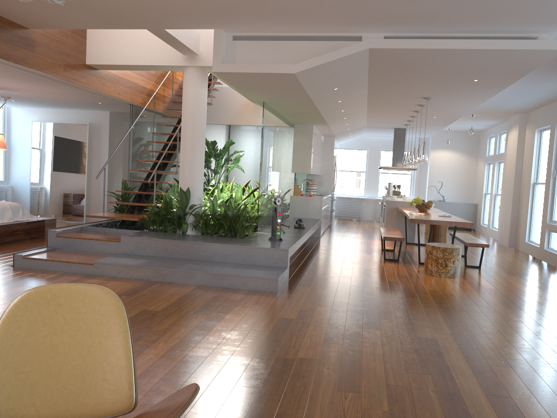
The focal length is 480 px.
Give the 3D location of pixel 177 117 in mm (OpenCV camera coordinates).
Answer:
(-1837, -1668, 8781)

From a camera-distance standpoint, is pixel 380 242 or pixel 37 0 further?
pixel 380 242

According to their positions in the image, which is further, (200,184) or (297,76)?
(200,184)

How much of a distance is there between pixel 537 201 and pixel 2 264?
8.71 metres

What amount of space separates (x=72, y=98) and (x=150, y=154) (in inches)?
63.3

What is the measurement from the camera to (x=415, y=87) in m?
6.64

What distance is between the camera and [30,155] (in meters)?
10.2

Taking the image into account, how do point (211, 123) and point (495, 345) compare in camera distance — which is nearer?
point (495, 345)

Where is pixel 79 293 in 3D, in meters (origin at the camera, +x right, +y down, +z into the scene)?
(-0.80, 0.34, 1.93)

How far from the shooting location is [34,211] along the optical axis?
10276mm

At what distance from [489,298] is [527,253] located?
4.43 m

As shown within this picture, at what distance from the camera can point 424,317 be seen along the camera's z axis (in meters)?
4.41

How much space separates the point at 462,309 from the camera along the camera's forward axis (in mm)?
4729

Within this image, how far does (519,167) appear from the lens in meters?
9.71

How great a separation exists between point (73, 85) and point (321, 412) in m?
5.77

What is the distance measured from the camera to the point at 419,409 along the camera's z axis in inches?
103

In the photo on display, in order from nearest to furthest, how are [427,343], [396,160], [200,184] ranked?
[427,343] < [200,184] < [396,160]

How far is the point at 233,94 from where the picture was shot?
1059 cm

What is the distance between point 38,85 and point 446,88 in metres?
5.90

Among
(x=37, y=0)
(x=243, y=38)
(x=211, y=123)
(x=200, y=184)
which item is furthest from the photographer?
(x=211, y=123)

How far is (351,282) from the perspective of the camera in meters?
5.70

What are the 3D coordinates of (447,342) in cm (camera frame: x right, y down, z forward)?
(131, 103, 373)

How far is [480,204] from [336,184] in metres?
3.95
